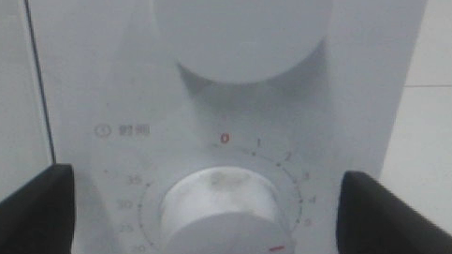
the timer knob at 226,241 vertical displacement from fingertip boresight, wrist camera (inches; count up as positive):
-0.5
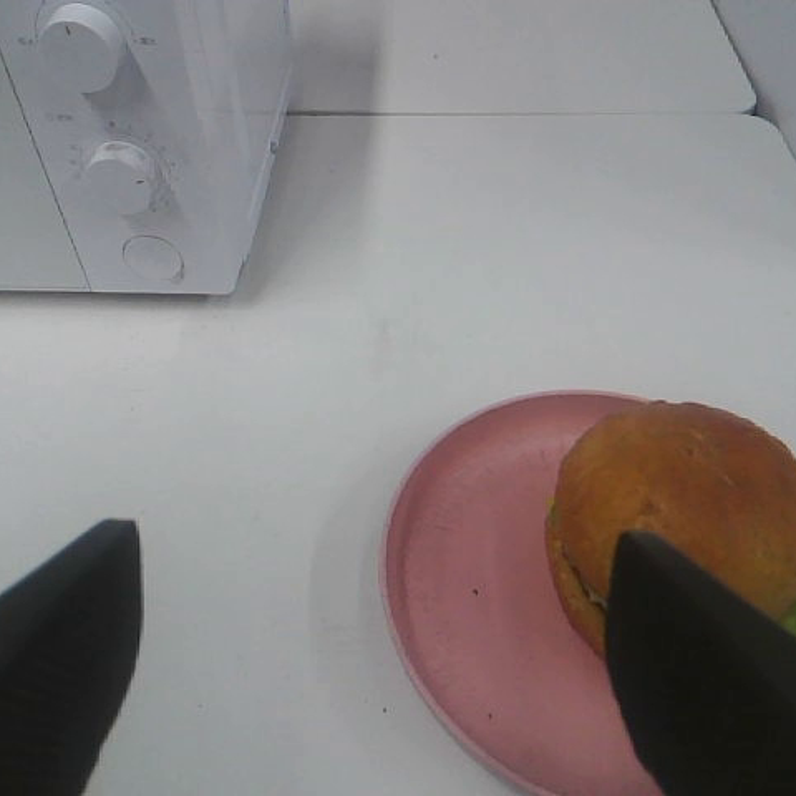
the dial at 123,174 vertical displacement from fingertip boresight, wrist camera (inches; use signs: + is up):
0.4
